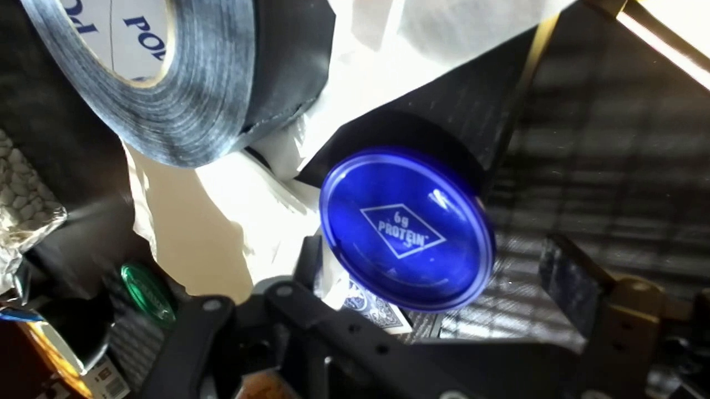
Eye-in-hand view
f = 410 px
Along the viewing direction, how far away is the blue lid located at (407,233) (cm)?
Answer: 19.5 cm
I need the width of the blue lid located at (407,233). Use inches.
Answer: 3.6 in
